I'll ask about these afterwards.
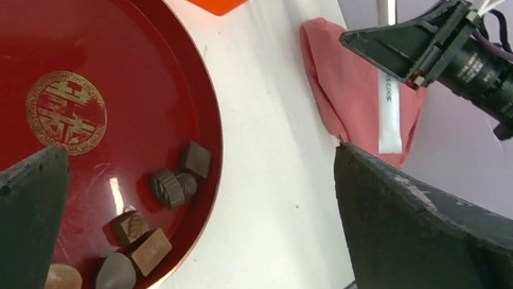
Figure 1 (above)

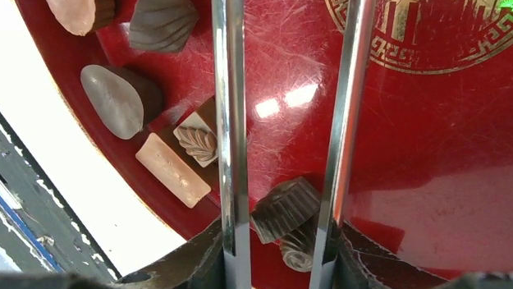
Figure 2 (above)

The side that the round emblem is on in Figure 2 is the right.
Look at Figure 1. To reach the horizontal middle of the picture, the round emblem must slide right.
